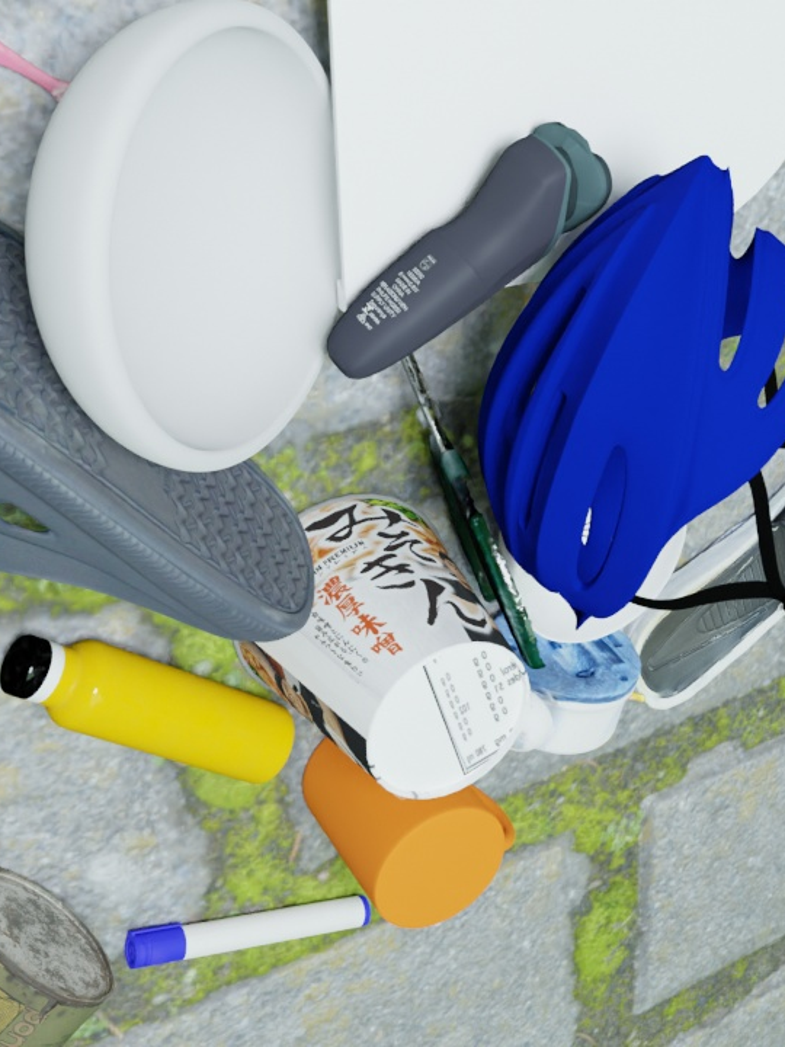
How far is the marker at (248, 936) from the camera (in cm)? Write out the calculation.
Edge pixels: (124, 951), (372, 910)
True span parallel to the image plane ≈ 14.4 cm
Span in pixels = sqrt((372 - 124)^2 + (951 - 910)^2) = 251 px
Focal length ≈ 1330 px
Depth = focal length * true span / span in pixels = 1330 * 14.4 / 251 = 76.3 cm
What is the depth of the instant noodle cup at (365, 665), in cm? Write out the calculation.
Edge pixels: (299, 515), (524, 711)
True span parallel to the image plane ≈ 14.8 cm
Span in pixels = sqrt((524 - 299)^2 + (711 - 515)^2) = 298 px
Depth = focal length * true span / span in pixels = 1330 * 14.8 / 298 = 66.1 cm
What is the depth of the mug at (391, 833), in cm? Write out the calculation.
Edge pixels: (302, 779), (511, 845)
True span parallel to the image plane ≈ 12.3 cm
Span in pixels = sqrt((511 - 302)^2 + (845 - 779)^2) = 219 px
Depth = focal length * true span / span in pixels = 1330 * 12.3 / 219 = 74.7 cm
